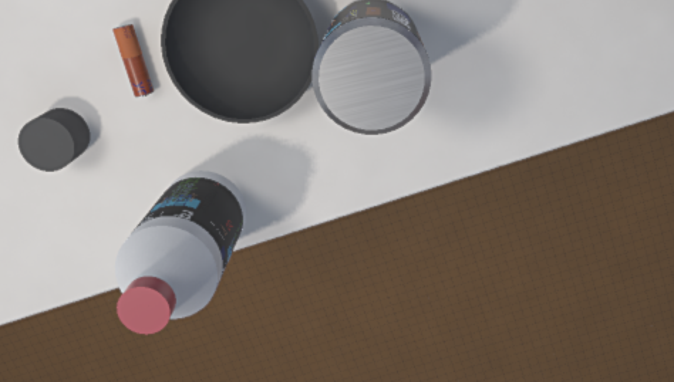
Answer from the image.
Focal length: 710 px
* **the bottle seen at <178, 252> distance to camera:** 43.3cm
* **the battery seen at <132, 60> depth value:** 49.8cm
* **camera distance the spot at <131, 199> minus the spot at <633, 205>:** -96.7cm
